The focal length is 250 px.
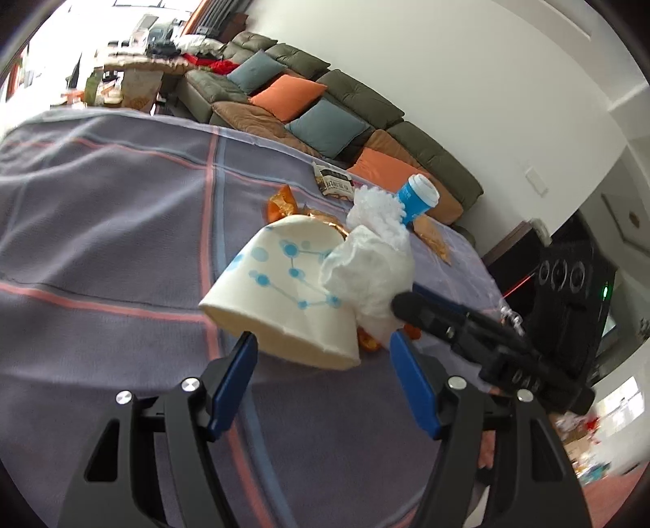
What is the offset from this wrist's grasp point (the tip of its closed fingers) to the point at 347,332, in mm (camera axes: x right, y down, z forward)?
(12, -1, 2)

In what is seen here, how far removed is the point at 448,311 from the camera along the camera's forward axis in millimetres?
134

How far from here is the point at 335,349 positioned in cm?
12.2

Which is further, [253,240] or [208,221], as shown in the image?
[208,221]

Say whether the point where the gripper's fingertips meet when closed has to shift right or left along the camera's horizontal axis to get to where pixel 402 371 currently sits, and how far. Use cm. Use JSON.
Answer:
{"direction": "right", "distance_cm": 3.2}

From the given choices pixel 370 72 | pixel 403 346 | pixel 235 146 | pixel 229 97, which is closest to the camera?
pixel 403 346

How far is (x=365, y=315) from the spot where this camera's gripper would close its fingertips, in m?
0.03

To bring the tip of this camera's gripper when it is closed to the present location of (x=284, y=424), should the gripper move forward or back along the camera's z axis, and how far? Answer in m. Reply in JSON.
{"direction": "back", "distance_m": 0.020}

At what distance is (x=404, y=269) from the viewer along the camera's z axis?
14.9cm

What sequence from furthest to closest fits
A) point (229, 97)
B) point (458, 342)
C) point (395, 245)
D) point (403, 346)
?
point (229, 97), point (395, 245), point (458, 342), point (403, 346)

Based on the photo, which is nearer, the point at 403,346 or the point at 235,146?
the point at 403,346

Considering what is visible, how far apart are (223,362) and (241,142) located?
24.9cm

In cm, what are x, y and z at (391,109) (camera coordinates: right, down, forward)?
(42.5, -104.2, 134.7)

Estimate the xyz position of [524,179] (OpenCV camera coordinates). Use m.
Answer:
(1.273, -0.583, 1.150)

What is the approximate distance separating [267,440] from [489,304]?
491mm

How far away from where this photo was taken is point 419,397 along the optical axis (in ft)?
0.25

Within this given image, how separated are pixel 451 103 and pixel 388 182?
0.83m

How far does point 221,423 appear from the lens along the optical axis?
6.4 cm

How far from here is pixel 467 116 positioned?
3.963ft

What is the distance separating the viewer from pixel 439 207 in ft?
4.09

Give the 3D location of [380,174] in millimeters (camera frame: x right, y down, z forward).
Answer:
(283, -499, 1225)

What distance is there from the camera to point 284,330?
4.39 inches

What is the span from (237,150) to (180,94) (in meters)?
2.01

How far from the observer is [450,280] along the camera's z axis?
0.36m

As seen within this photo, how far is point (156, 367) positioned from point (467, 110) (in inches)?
72.47
